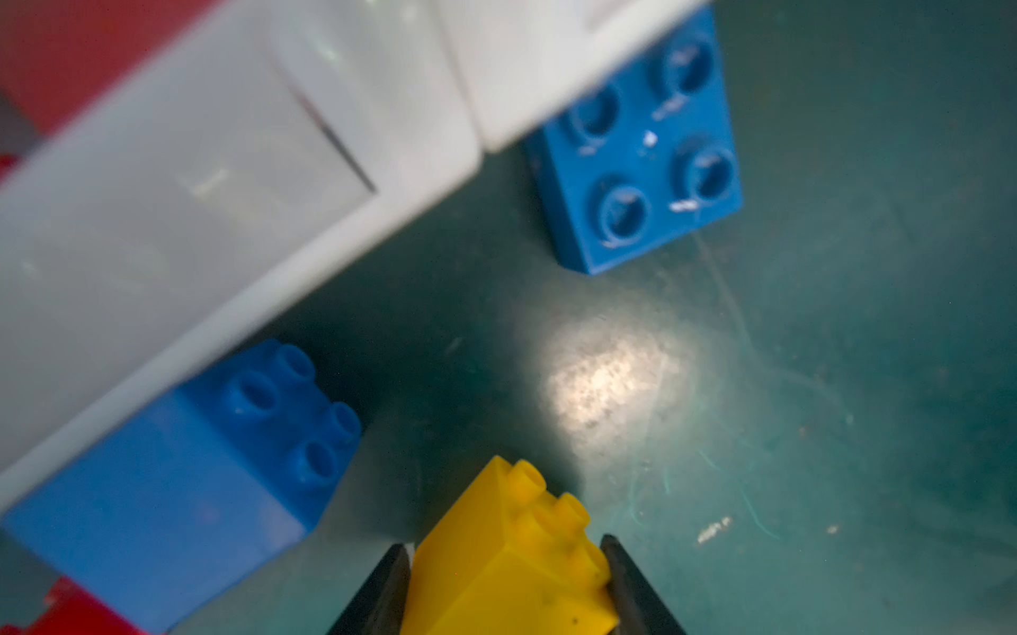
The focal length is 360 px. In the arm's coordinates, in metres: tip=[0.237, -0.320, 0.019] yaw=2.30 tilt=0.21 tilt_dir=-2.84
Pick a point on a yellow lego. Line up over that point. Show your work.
Yellow lego: at (510, 572)
Where the gripper would land: (500, 542)
Gap right in the image ≈ 0.000 m
Gap up in the image ≈ 0.015 m (as if seen from straight overhead; perspective puts the point's pixel below the landing spot)
Image right, in the arm's axes = (cos(yaw), sin(yaw)) = (cos(2.30), sin(2.30)) = (-0.666, 0.746)
Image up, in the arm's axes = (-sin(yaw), cos(yaw)) = (-0.746, -0.666)
Move = gap right * image right + gap up * image up = 0.000 * (-0.666, 0.746) + 0.015 * (-0.746, -0.666) = (-0.011, -0.010) m
Target = tip + move = (0.237, -0.320) + (-0.011, -0.010) = (0.226, -0.330) m
Distance to move = sqrt((-0.011)^2 + (-0.010)^2) = 0.015 m
Lined up before moving (within 0.02 m)? 0.015 < 0.02, so yes
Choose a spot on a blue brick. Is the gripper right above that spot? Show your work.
Blue brick: at (206, 486)
Where the gripper would land: (500, 542)
Gap right in the image ≈ -0.051 m
Gap up in the image ≈ 0.036 m
Image right, in the arm's axes = (cos(yaw), sin(yaw)) = (cos(2.30), sin(2.30)) = (-0.666, 0.746)
Image up, in the arm's axes = (-sin(yaw), cos(yaw)) = (-0.746, -0.666)
Move = gap right * image right + gap up * image up = -0.051 * (-0.666, 0.746) + 0.036 * (-0.746, -0.666) = (0.007, -0.062) m
Target = tip + move = (0.237, -0.320) + (0.007, -0.062) = (0.244, -0.382) m
Distance to move = sqrt(0.007^2 + (-0.062)^2) = 0.062 m
Lined up (within 0.02 m)? 0.062 >= 0.02, so no
